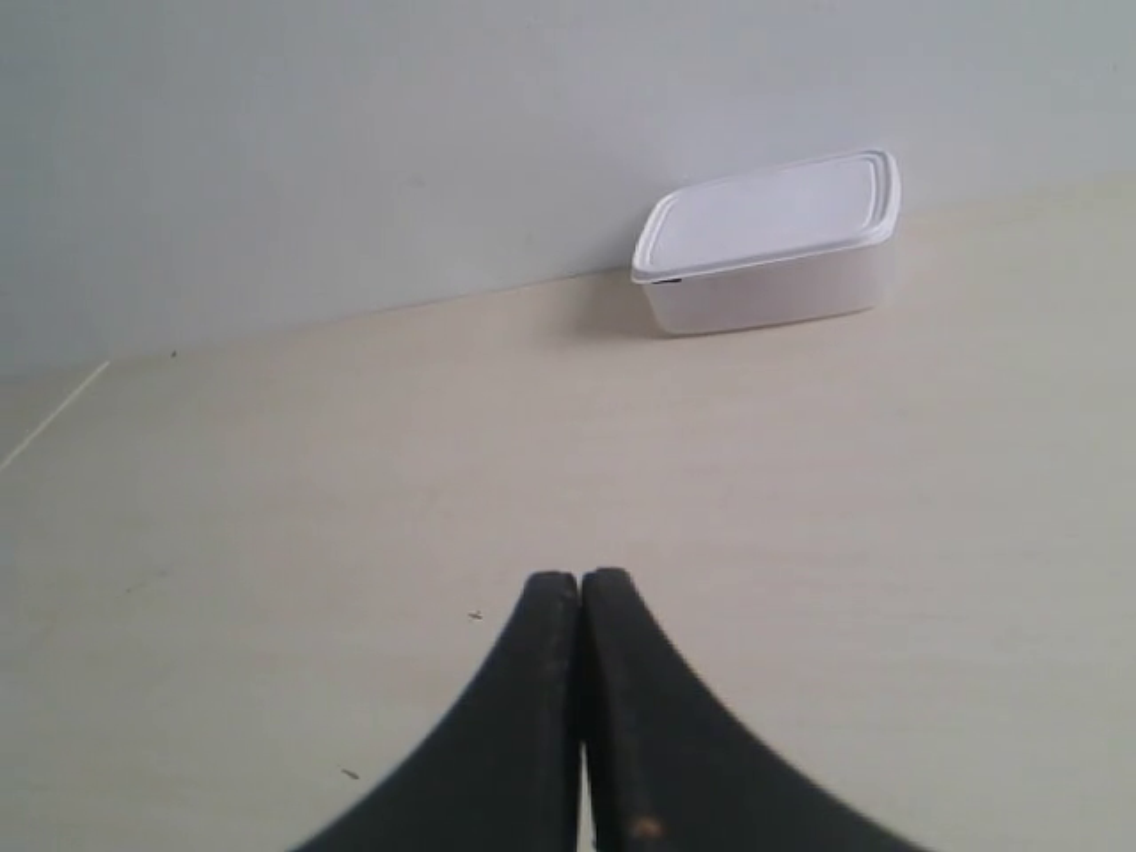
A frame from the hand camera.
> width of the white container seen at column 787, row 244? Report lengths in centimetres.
18.1 cm
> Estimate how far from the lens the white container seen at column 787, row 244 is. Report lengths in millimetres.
598 mm
